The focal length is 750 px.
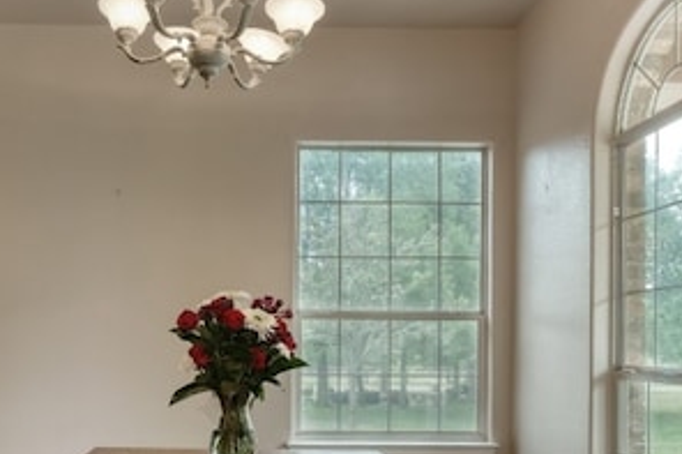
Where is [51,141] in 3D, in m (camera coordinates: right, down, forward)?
(-1.65, -0.48, 4.20)

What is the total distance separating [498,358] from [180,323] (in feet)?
8.54

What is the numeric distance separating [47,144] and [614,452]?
3325 mm

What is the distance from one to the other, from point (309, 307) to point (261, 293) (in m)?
0.29

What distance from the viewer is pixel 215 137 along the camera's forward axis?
4.30m

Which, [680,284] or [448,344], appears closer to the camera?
[680,284]

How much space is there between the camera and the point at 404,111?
4.48 meters

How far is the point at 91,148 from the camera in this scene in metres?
4.22

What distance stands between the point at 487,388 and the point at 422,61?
1.92 meters

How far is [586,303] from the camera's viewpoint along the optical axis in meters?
3.47

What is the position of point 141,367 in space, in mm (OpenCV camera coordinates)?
(-1128, 794, 4063)

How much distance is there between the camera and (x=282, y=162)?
170 inches

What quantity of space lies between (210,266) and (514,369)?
71.7 inches

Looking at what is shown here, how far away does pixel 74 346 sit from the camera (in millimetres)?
4040

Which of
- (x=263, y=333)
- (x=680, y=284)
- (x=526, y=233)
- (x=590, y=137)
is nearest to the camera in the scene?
(x=263, y=333)

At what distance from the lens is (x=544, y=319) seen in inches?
155

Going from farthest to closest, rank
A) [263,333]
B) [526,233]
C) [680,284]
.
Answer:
[526,233] > [680,284] > [263,333]

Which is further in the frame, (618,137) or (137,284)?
(137,284)

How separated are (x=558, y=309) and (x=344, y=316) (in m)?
1.17

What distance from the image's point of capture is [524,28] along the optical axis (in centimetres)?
449

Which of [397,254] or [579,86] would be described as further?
[397,254]

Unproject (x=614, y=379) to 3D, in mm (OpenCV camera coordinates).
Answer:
(1170, 672, 3325)

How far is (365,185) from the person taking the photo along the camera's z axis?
4453 millimetres
